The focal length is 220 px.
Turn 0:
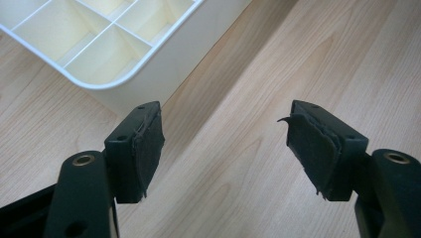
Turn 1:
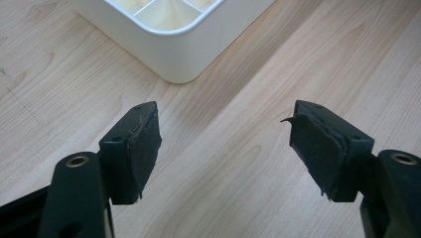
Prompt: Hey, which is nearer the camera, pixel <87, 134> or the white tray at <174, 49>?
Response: I'd say the white tray at <174, 49>.

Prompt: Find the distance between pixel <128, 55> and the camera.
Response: It's about 228 millimeters away.

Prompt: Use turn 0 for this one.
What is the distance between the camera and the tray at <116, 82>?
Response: It's about 123 millimeters away.

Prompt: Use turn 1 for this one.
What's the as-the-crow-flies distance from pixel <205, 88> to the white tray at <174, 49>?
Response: roughly 64 millimeters

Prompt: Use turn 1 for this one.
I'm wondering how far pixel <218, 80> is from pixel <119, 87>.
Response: Roughly 98 millimeters in a straight line.

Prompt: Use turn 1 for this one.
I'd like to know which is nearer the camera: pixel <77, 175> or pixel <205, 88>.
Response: Pixel <77, 175> sits closer.

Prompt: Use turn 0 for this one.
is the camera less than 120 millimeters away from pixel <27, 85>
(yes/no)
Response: no

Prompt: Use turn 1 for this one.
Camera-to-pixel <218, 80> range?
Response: Approximately 216 millimeters.

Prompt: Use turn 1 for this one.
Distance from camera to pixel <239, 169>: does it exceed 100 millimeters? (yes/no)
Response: yes

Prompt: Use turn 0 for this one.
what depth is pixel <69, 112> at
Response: That's 201 millimeters.

